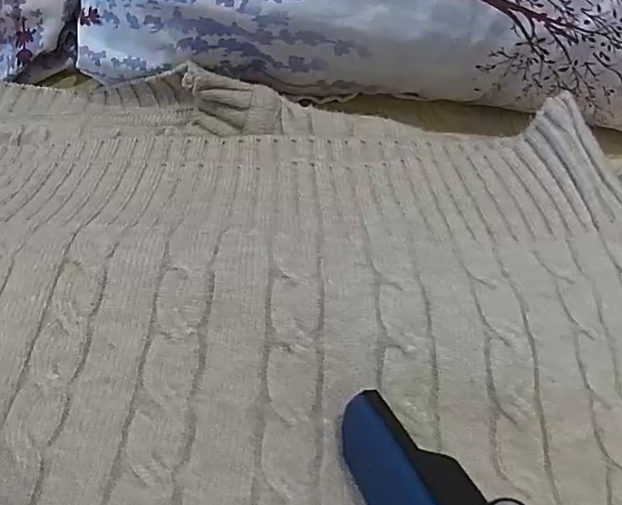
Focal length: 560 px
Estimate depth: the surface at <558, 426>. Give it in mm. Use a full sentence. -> The surface at <558, 426> sits 122 millimeters from the camera.
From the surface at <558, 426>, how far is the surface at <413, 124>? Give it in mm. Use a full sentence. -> The distance from the surface at <558, 426> to the surface at <413, 124> is 144 millimeters.
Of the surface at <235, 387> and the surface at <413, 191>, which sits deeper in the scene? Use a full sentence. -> Comparing the surface at <235, 387> with the surface at <413, 191>, the object at greater depth is the surface at <413, 191>.
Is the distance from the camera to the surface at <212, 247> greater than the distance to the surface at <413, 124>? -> No.
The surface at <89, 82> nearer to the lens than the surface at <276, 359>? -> No.
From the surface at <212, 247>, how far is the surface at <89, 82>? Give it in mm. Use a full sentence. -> The actual distance between the surface at <212, 247> and the surface at <89, 82> is close to 149 millimeters.
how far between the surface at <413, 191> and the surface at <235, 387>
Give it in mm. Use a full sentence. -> The distance of the surface at <413, 191> from the surface at <235, 387> is about 95 millimeters.
